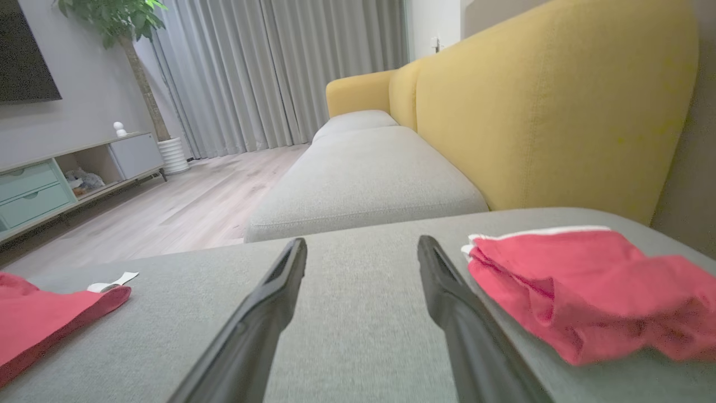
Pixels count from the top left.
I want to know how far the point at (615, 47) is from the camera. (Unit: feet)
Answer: 1.3
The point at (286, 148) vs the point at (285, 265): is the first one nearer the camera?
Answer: No
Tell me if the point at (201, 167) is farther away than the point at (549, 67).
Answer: Yes
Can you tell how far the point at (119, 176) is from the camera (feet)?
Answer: 7.4
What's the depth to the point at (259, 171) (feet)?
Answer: 8.3
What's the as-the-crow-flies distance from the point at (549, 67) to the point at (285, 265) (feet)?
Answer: 1.8
